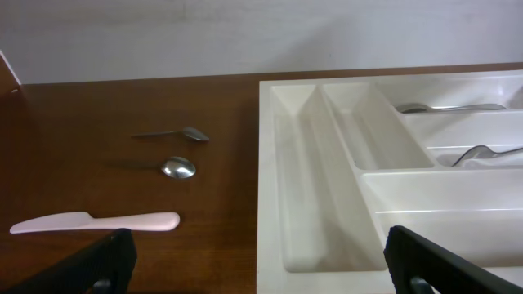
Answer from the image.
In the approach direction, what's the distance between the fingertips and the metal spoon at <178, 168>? That'd be 0.211 m.
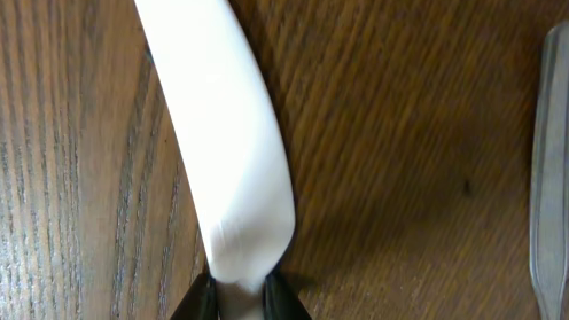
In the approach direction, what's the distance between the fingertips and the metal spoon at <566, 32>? That'd be 0.008 m.
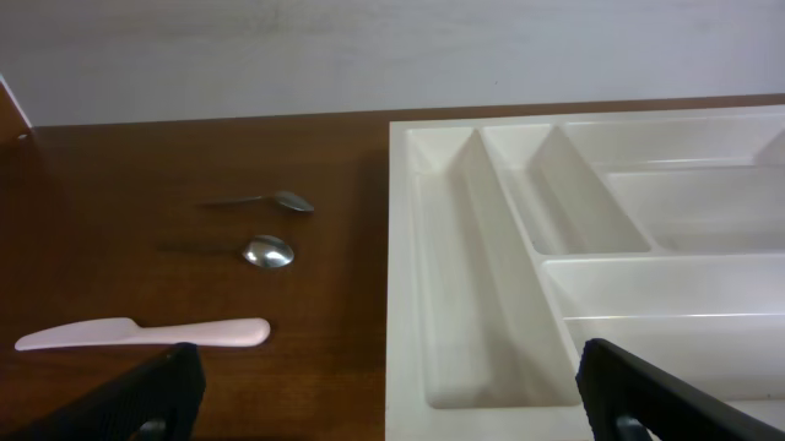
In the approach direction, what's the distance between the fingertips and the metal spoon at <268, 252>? That'd be 0.212 m.
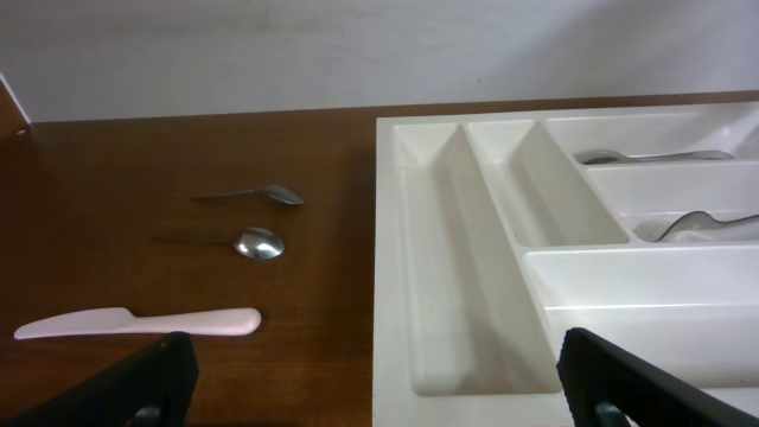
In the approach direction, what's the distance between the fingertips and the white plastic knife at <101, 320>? That'd be 0.145 m.
